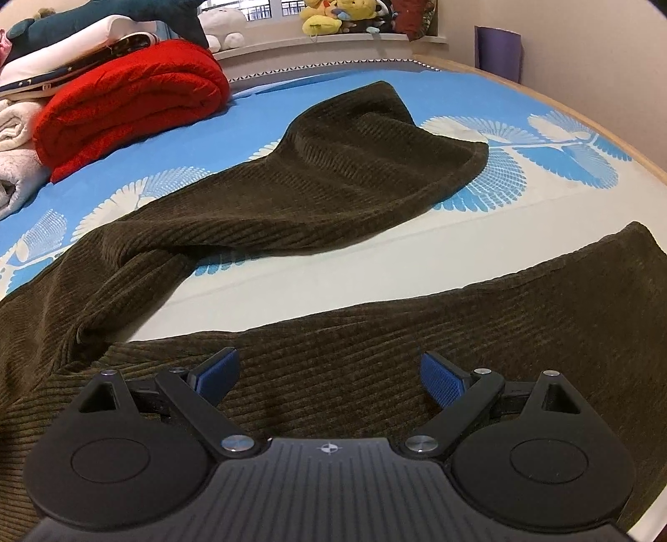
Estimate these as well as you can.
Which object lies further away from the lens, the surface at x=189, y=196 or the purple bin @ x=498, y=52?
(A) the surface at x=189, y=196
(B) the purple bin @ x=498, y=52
(B)
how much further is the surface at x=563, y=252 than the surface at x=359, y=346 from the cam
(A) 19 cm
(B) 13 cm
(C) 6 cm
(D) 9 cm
(C)
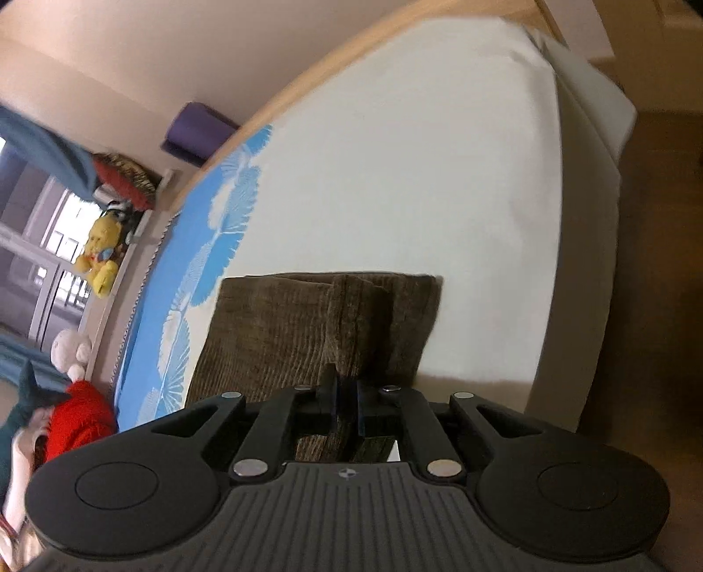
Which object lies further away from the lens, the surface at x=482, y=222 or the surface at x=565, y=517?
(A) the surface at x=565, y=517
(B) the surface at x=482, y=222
(B)
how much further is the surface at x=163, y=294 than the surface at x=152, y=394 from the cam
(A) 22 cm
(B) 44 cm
(A)
